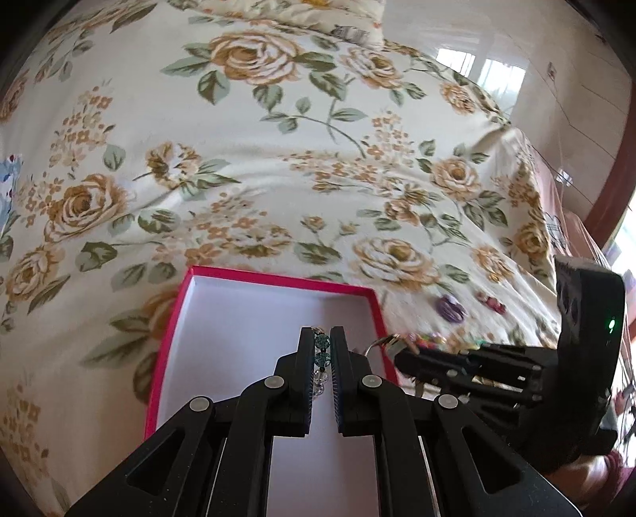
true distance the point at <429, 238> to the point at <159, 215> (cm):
47.7
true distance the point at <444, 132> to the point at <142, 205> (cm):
70.7
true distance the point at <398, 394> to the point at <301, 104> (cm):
48.0
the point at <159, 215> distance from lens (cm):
31.3
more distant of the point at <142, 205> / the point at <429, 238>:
point at <429, 238>
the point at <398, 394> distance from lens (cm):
6.7
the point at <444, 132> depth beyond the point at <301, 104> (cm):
13.9
